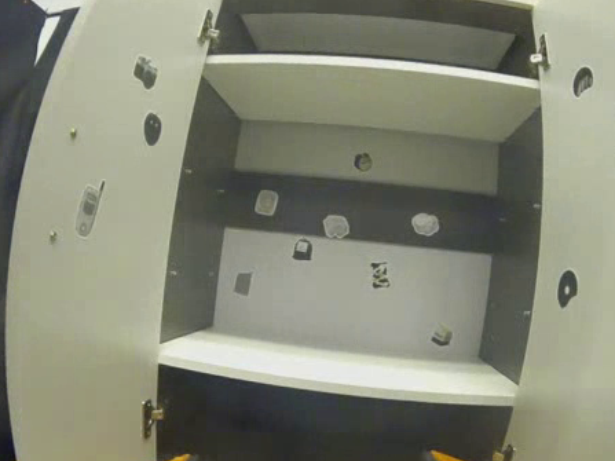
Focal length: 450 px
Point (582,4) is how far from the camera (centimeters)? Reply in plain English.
That's 35.7 centimetres.

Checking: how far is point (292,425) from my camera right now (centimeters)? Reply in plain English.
Approximately 73.1 centimetres.

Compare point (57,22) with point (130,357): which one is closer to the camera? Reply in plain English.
Point (130,357), I think.

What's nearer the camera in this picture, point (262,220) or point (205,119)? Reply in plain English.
point (205,119)

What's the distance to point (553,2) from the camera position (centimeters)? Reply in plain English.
Estimated at 43.3 centimetres.

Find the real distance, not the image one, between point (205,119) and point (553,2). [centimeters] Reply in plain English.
Roughly 54.2 centimetres in a straight line.

